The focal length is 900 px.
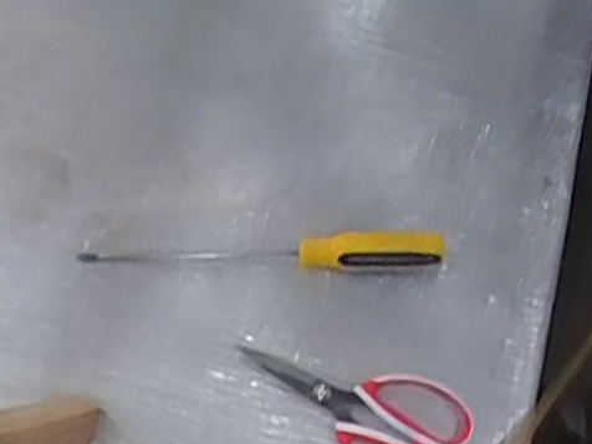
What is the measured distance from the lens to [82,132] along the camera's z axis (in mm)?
740

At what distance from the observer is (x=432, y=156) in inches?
29.38

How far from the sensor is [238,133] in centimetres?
75.9

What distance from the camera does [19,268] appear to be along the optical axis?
724 millimetres

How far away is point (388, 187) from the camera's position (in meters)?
0.750

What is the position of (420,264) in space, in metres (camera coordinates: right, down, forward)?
(0.099, 0.034, 0.718)

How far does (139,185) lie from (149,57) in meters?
0.118

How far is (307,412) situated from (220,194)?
18.8 centimetres

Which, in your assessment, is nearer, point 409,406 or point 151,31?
point 409,406

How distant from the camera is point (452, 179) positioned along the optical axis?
0.752m

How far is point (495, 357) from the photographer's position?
0.720m

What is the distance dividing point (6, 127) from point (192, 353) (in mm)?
243

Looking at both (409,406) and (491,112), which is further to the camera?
(491,112)

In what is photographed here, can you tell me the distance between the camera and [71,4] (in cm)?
77.6

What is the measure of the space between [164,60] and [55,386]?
11.33 inches

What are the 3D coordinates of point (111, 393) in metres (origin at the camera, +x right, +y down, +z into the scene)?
(-0.145, 0.135, 0.699)

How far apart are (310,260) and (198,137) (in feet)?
0.459

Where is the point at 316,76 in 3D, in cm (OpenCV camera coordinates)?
(1.7, -11.9, 74.1)

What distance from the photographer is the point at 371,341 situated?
2.320 feet

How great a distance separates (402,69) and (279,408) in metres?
0.291
